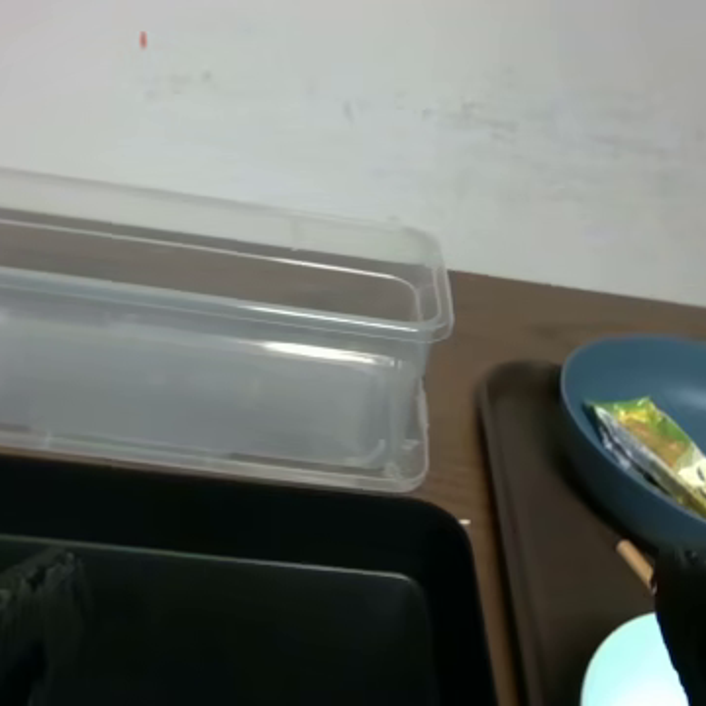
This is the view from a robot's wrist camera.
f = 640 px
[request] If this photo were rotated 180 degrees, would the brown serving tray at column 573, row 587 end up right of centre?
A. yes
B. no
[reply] B
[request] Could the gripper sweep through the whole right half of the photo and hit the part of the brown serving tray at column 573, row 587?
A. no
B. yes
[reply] B
